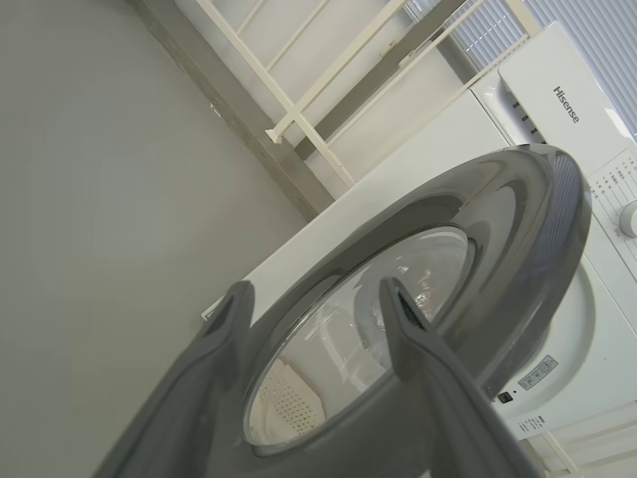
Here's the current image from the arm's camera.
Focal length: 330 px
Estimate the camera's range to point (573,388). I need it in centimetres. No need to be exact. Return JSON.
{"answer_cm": 51}
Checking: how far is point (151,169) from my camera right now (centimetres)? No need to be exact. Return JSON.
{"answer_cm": 87}
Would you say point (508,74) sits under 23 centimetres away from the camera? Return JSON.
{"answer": false}
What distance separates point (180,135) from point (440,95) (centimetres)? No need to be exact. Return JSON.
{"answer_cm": 91}
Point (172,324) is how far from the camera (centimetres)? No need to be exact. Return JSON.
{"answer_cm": 67}
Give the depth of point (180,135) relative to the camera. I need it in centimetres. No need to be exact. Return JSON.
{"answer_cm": 103}
